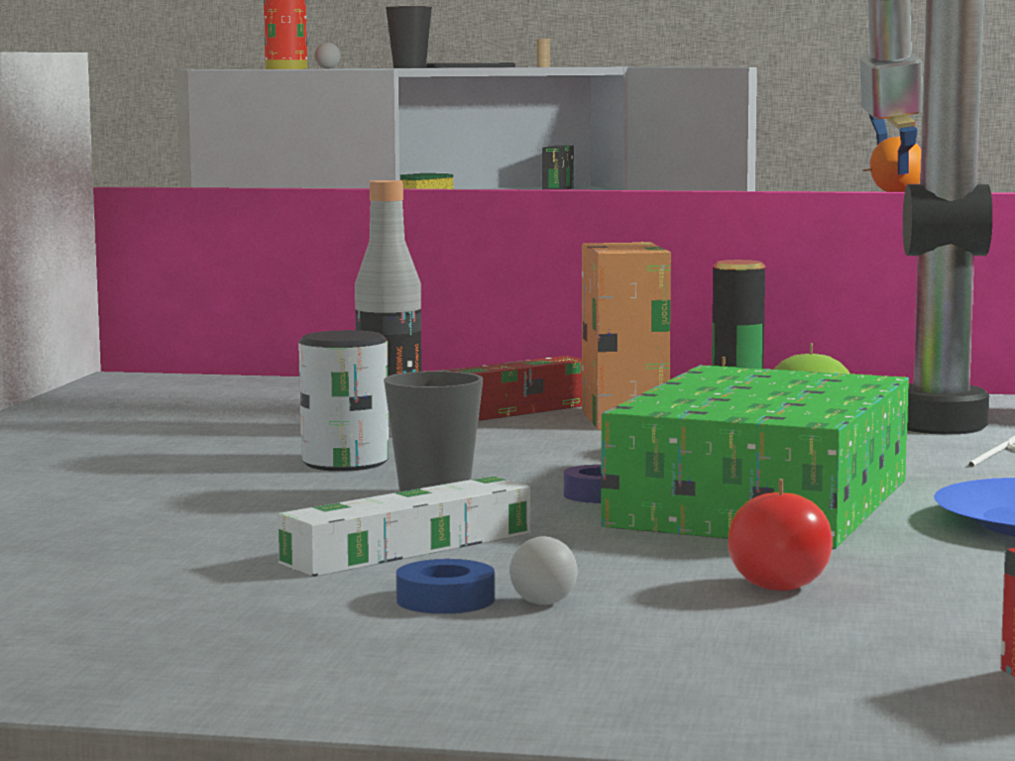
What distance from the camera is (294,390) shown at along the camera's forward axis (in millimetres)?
2013

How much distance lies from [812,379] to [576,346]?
572 millimetres

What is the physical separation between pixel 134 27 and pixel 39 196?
142.75 inches

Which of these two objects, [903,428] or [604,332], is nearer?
[903,428]

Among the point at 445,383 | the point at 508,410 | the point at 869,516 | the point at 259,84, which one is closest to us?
the point at 869,516

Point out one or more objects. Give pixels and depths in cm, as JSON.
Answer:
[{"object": "ball", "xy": [543, 571], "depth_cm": 119.9}]

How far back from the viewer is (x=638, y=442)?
55.12 inches

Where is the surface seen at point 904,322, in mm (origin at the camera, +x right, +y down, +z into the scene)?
(415, -61, 2026)

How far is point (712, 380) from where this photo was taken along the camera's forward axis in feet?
5.064

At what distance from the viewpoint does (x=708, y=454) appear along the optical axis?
54.36 inches

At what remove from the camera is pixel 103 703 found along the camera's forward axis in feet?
3.413

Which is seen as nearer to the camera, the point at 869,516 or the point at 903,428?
the point at 869,516

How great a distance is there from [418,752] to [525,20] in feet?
13.239

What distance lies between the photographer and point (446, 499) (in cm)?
135.4

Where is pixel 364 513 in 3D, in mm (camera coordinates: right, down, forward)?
(-97, 90, 1314)

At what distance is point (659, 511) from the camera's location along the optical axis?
4.600 feet

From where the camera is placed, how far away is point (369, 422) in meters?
1.617

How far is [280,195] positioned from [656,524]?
865mm
